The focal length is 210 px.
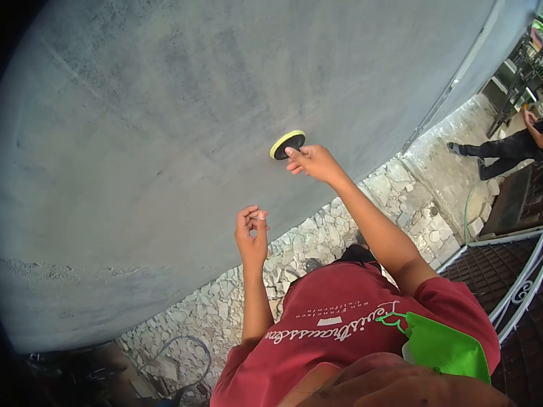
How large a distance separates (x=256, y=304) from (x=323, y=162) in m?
0.36

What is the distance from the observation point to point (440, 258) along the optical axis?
4.244ft

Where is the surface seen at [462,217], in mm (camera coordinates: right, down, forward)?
(1680, 137, 1265)

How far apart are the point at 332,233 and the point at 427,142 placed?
1250 mm

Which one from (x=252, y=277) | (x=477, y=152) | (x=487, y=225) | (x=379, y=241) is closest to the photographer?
(x=379, y=241)

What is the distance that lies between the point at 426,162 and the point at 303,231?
1243 millimetres

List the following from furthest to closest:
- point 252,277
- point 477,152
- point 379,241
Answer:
point 477,152, point 252,277, point 379,241

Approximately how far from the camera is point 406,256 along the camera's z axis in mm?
355

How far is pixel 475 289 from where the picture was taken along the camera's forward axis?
635mm

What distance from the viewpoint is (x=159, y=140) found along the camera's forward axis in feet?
0.88

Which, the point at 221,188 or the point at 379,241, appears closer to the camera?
the point at 379,241

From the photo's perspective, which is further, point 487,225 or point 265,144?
point 487,225

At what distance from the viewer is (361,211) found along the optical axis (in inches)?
15.87

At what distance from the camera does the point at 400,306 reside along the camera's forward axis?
23.2 cm

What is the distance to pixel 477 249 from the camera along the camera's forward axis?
99.4cm

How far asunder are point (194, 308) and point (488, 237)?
256.9cm

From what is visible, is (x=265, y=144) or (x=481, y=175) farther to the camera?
(x=481, y=175)

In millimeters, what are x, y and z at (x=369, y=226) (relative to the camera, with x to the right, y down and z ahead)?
(203, 49, 398)

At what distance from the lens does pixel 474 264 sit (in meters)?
0.87

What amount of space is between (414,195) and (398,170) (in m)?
0.26

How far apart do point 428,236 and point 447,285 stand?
1517 mm

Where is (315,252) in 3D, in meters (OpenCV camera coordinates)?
(0.326, 0.373, 1.517)

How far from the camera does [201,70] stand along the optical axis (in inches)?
8.16
